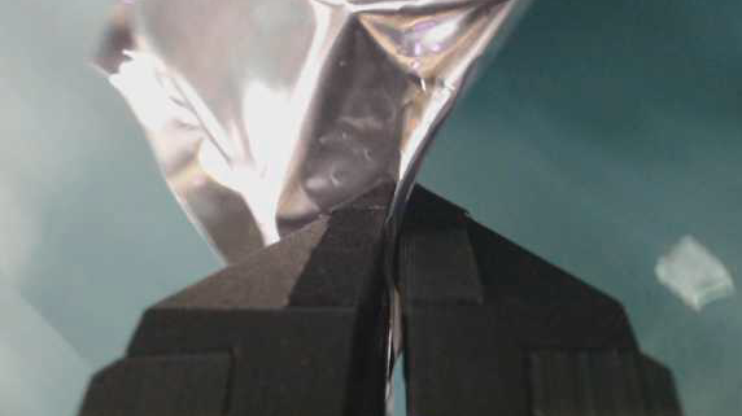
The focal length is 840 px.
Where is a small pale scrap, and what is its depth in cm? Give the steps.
Location: (694, 272)
Edges: (668, 250), (718, 299)
Span in pixels = √((718 − 668)² + (299 − 250)²) = 70 px
True span ≈ 1.5 cm
Depth = focal length × true span / span in pixels = 840 × 1.5 / 70 = 18.0 cm
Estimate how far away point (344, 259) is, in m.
0.108
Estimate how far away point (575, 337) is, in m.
0.083
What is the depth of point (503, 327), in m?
0.086
